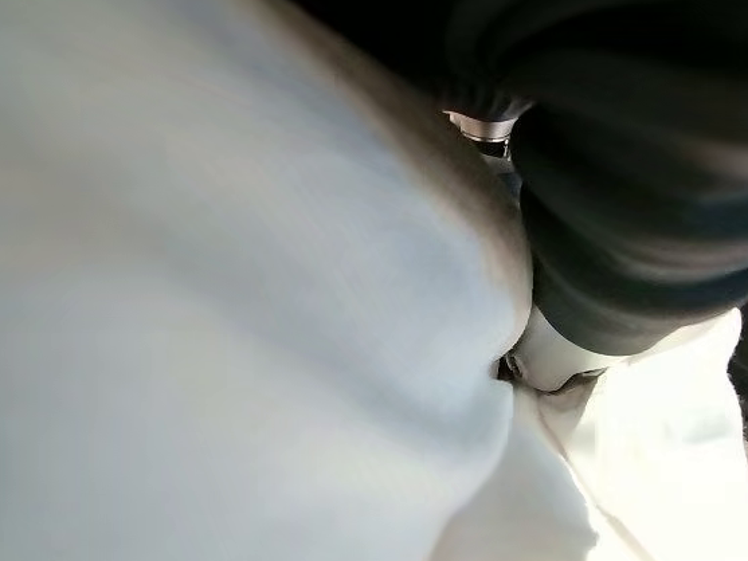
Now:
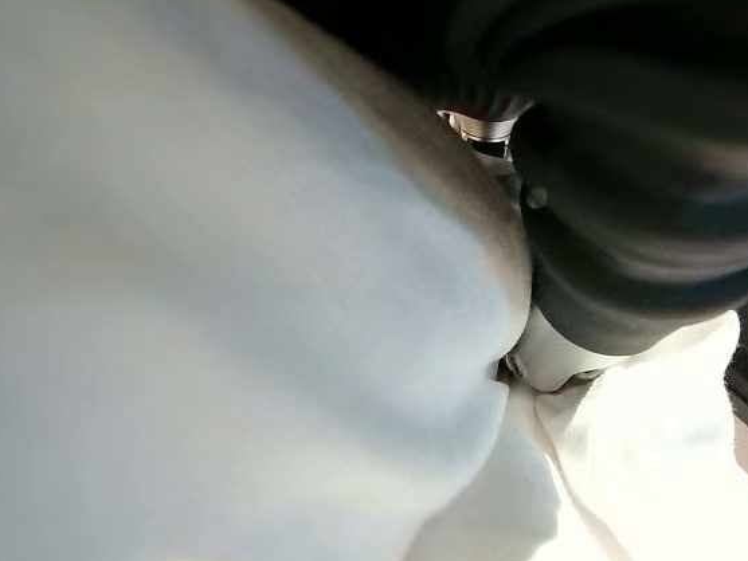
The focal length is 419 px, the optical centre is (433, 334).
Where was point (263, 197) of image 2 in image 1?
[139, 274]
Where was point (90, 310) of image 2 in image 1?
out of view
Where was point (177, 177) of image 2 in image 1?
[39, 261]
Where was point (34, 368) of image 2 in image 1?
out of view
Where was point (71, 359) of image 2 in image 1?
out of view
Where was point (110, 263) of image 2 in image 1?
out of view
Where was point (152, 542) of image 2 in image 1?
out of view
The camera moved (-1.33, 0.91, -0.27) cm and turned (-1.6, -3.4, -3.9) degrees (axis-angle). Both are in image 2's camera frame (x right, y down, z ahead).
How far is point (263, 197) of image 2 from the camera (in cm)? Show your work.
Match in image 1: (139, 274)
Lens distortion: small
Corrected for the turn = (139, 274) rotated by (1.6, 3.4, 3.9) degrees = (178, 246)
Disparity in x = 178 − 263 = -85 px
Pixels from centre = 178 − 433 = -255 px
Depth = (focal length × move right − pixels from centre × move ahead) ÷ disparity = (419 × (-1.33) − (-255) × (-0.27)) ÷ (-85) = (-557.27 − 68.85) ÷ (-85) = -626.12 ÷ (-85) = 7.4 cm
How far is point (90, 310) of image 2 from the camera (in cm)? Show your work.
Match in image 1: out of view, so can't triangulate
Depth by eye ≈ 7.3 cm
